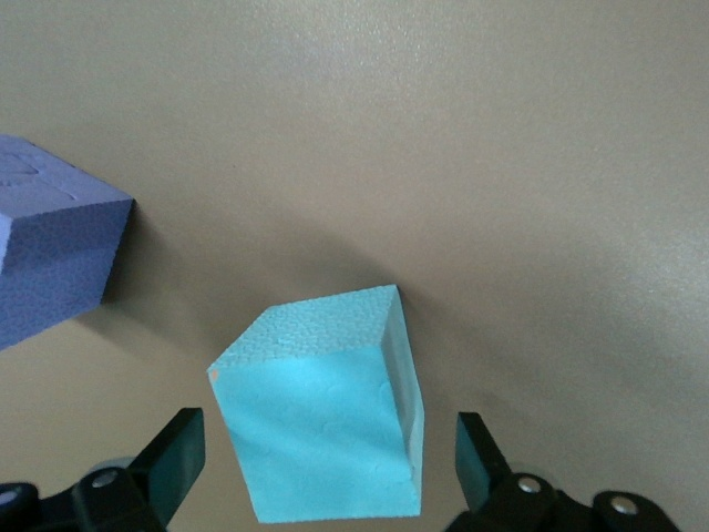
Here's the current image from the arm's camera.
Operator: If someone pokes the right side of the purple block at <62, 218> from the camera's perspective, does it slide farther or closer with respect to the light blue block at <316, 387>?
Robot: farther
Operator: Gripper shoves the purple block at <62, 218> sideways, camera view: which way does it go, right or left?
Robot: left
